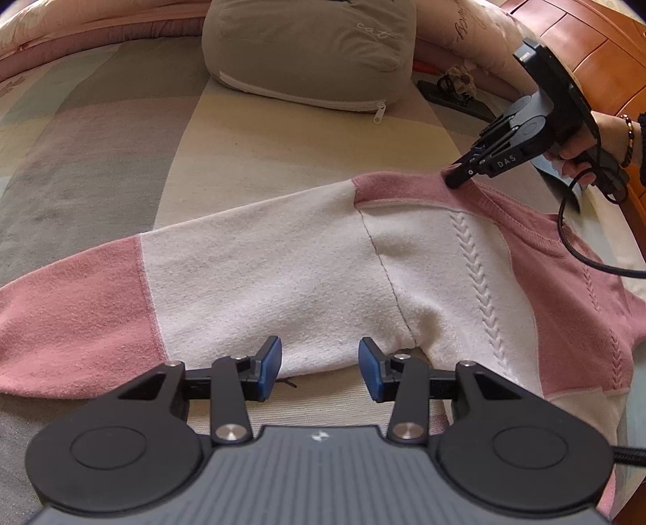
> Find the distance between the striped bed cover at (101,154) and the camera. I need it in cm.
24.0 centimetres.
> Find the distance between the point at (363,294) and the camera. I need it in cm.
22.6 centimetres.
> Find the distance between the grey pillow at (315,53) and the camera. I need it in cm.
29.8 centimetres.
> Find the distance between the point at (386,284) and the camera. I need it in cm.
23.1 centimetres.
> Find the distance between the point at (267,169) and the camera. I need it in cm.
27.1 centimetres.
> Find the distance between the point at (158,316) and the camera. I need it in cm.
18.5 centimetres.
